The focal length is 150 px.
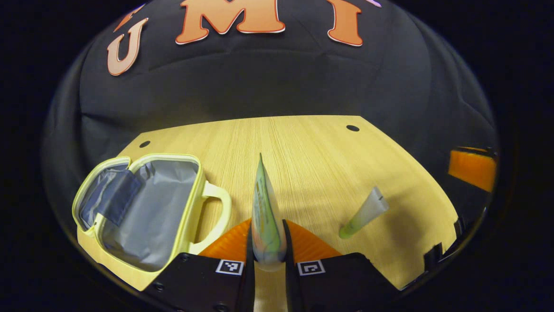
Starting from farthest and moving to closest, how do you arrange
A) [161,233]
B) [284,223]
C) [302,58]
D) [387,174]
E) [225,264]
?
1. [302,58]
2. [387,174]
3. [161,233]
4. [284,223]
5. [225,264]

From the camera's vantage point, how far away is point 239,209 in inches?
10.48

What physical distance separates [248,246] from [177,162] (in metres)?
0.31

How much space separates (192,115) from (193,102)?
74 mm

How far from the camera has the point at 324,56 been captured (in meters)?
0.46

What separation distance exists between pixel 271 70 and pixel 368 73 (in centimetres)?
45.2

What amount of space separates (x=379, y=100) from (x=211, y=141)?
2.683ft

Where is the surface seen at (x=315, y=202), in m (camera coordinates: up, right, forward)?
(-0.103, 0.077, 0.278)

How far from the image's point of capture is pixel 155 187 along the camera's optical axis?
0.29 metres

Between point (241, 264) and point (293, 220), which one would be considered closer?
point (241, 264)

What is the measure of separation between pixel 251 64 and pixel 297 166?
1.427 ft

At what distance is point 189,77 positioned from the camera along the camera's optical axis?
43.4 centimetres

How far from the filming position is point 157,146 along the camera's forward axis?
1.486ft

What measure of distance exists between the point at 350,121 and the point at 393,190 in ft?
1.42

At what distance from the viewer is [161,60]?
330 millimetres

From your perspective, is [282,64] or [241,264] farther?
[282,64]

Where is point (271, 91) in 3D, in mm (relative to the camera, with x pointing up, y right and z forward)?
(290, -18, 549)

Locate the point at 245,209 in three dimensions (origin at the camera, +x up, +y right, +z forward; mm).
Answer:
(-116, -59, 266)

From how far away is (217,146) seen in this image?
1.475 ft

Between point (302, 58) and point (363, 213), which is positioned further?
point (302, 58)

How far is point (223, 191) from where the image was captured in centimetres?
23.7

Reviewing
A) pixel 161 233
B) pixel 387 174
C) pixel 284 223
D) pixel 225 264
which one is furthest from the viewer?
pixel 387 174

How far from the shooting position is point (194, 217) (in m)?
0.20
